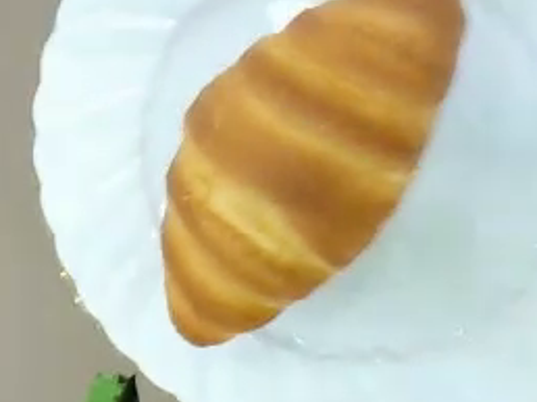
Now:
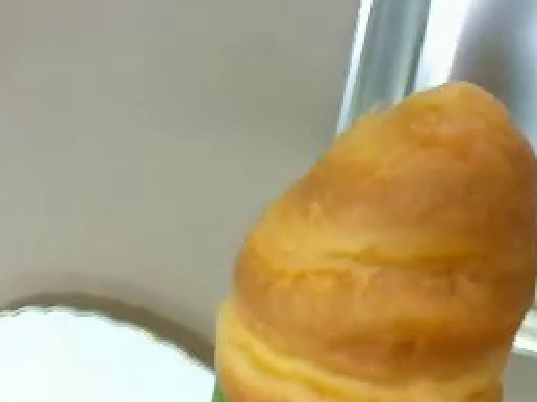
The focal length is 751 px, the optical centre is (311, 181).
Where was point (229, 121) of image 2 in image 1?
out of view
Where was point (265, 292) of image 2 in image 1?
moved
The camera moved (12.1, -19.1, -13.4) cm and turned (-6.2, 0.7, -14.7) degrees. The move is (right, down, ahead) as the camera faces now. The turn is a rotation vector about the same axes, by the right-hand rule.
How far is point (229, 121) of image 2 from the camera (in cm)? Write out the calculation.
Match in image 1: out of view, so can't triangulate
Depth ≈ 30.2 cm
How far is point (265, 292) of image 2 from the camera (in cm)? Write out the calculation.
Match in image 1: it moved, so can't triangulate
Depth ≈ 10.3 cm
